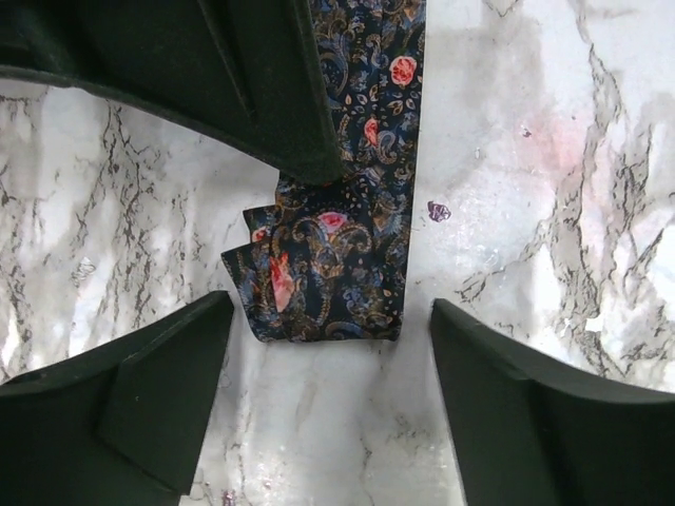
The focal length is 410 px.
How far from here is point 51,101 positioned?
166 mm

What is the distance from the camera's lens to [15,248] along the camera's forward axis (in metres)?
0.160

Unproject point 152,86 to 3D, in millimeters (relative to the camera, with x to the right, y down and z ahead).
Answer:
(-52, -47, 113)

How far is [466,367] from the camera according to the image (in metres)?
0.101

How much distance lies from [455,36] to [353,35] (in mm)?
44

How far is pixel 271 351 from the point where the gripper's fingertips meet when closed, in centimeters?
2.8

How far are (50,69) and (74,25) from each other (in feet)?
0.039

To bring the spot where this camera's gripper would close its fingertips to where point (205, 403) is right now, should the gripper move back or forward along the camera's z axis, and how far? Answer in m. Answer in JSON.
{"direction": "back", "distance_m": 0.026}

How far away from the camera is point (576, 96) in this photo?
17.0 cm

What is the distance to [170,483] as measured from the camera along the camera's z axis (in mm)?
100

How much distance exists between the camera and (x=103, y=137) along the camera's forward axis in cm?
16.5

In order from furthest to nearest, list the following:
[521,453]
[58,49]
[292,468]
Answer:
[292,468] > [58,49] > [521,453]

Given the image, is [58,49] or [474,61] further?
[474,61]

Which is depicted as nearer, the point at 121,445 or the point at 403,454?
the point at 121,445

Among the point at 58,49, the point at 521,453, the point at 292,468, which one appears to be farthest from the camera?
the point at 292,468

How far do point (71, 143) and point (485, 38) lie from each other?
0.176m

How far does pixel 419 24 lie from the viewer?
16.4cm

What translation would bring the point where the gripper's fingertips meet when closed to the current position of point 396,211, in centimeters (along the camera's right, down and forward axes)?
(2.7, -3.6, 0.2)

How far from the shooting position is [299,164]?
0.139 meters

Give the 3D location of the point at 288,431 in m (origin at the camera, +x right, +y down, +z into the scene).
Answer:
(-0.020, 0.066, 0.157)

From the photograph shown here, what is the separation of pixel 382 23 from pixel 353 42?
14mm

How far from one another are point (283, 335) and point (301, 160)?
0.204ft

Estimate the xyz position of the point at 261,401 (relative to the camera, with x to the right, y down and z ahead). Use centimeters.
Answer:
(-3.0, 5.5, 15.7)

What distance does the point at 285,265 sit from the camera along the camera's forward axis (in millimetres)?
143

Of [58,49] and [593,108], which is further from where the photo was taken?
[593,108]

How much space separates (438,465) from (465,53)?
16.6 centimetres

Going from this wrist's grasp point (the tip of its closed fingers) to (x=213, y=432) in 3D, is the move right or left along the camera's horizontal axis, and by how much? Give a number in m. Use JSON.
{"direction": "left", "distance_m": 0.042}
